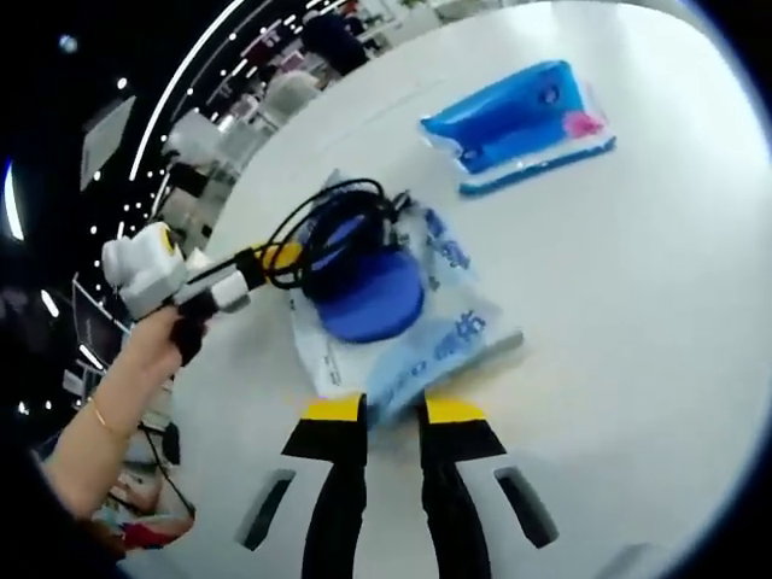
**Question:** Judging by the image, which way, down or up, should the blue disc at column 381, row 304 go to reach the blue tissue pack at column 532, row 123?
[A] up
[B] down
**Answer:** A

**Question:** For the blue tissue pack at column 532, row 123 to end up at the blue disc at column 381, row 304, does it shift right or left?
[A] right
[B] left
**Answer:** B

